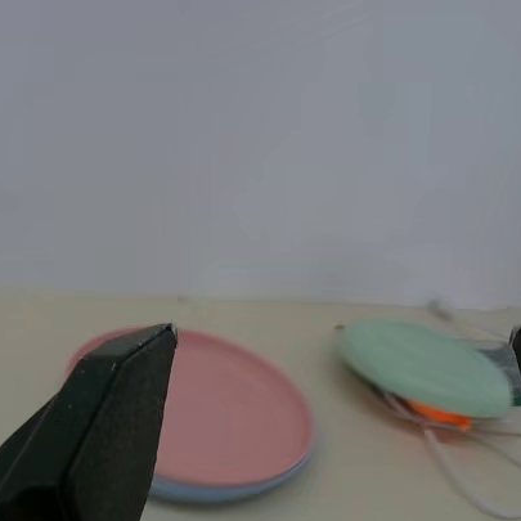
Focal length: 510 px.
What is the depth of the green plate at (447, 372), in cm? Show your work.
Physical size ≈ 18.4 cm
Opposite edges: (341, 337), (510, 394)
Size in pixels = √((510 − 341)² + (394 − 337)²) = 178 px
Depth = focal length × physical size / size in pixels = 510 × 18.4 / 178 = 52.7 cm
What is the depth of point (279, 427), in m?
0.410
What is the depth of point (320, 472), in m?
0.396
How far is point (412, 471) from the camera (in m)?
0.429
